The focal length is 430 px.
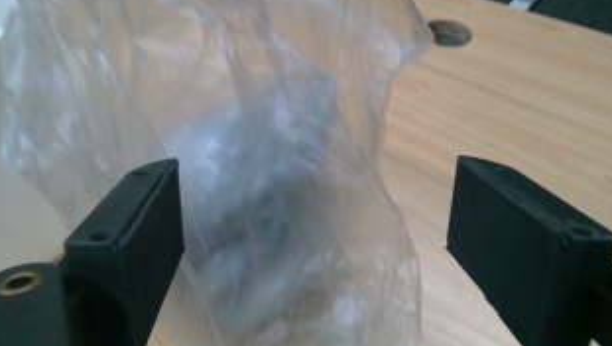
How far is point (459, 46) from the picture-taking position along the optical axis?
1.373ft

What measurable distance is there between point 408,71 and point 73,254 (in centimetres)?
37.0

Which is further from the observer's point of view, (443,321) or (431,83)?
(431,83)

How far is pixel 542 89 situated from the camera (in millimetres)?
379

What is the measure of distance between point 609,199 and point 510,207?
0.935ft

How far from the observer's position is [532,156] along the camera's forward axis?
0.333m

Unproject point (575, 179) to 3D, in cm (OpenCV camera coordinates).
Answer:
(19.4, 0.5, 32.0)

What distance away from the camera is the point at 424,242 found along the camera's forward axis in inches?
11.25

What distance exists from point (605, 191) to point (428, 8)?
253 mm

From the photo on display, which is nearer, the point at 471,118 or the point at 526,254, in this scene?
the point at 526,254

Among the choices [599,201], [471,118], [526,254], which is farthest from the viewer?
[471,118]

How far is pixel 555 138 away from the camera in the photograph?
344mm

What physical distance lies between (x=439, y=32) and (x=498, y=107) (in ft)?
0.371

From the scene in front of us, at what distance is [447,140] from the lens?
341mm

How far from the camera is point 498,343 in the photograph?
24.7 cm

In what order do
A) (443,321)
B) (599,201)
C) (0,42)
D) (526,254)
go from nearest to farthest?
(526,254), (0,42), (443,321), (599,201)

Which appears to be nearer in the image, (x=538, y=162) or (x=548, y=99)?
(x=538, y=162)

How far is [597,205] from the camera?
0.306m

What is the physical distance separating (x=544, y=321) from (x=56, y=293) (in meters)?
0.078

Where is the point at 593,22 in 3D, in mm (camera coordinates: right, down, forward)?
(1015, -535, 1553)

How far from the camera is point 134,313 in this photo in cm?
7.0

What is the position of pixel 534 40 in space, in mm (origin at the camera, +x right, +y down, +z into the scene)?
(221, -130, 424)

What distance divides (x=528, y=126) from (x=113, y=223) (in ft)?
1.163
